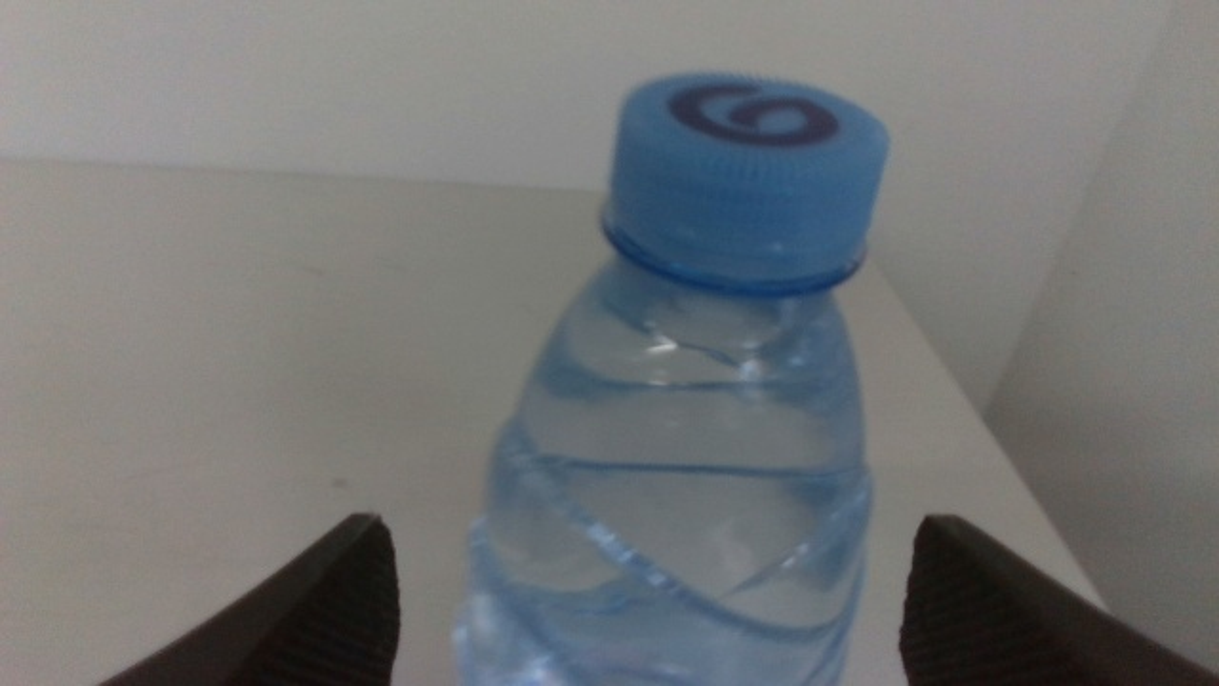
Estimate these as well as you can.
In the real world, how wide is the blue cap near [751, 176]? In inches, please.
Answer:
5.8 in
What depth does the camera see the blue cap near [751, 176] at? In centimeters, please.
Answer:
45.1 cm
